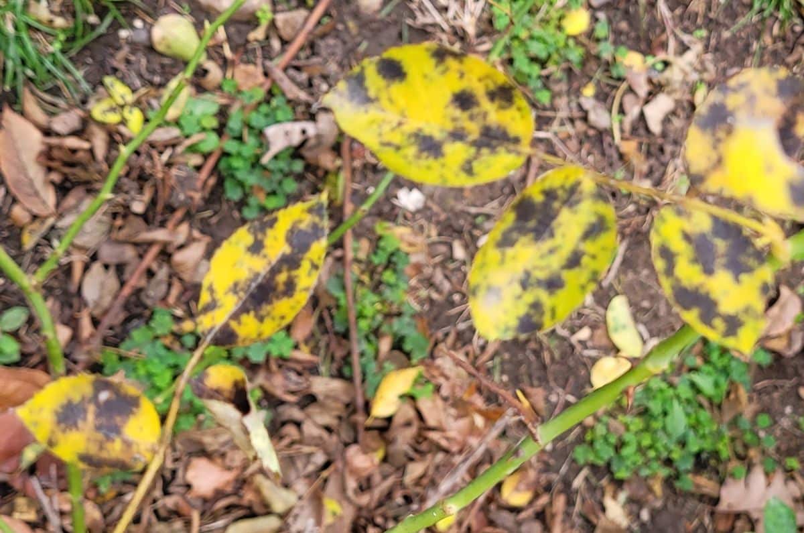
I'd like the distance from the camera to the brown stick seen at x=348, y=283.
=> 15.0 inches
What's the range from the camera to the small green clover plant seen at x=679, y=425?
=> 15.9 inches
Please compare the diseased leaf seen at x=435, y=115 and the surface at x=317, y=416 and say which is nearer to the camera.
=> the diseased leaf seen at x=435, y=115
